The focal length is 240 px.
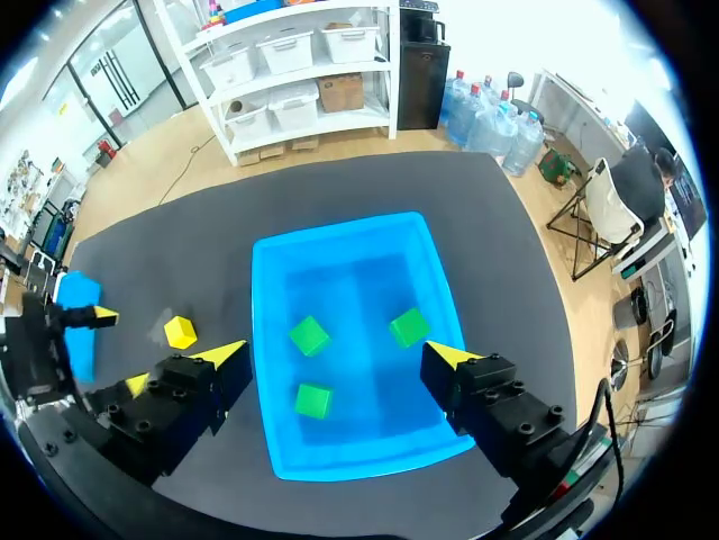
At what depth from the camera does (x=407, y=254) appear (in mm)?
266

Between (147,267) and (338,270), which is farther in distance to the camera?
(147,267)

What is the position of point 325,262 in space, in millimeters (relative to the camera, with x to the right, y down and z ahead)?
(-23, 0, 265)

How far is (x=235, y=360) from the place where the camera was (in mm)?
90

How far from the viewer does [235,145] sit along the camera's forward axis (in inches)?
52.18

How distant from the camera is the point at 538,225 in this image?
1.014 meters

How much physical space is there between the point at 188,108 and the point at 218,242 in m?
3.454

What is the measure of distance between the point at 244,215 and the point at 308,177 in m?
0.115

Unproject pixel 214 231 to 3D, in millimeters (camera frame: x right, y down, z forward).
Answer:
(-205, -49, 327)

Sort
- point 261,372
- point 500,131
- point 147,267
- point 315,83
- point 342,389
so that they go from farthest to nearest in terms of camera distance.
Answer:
point 315,83, point 500,131, point 147,267, point 342,389, point 261,372

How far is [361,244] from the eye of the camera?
0.240 m

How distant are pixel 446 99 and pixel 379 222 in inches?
60.36

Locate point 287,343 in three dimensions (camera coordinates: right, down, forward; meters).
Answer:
(-0.063, 0.087, 0.240)

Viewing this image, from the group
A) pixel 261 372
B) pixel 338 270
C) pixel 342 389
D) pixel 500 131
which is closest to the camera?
pixel 261 372

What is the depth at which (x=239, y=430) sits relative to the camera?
8.17 inches

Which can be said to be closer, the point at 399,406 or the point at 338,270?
the point at 399,406

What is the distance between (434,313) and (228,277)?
0.255m

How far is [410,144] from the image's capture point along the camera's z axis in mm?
1371

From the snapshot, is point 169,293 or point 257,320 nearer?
point 257,320

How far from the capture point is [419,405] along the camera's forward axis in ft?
0.677

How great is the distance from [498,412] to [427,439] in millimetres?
176

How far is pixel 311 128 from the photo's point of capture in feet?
4.273

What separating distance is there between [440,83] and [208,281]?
5.252 feet
